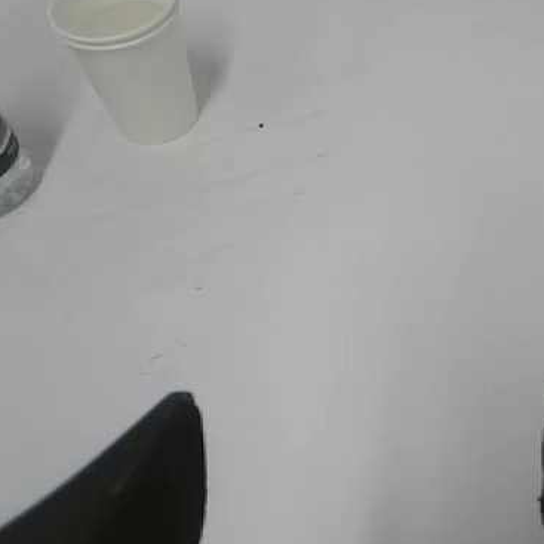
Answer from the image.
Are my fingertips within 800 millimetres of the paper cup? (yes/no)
yes

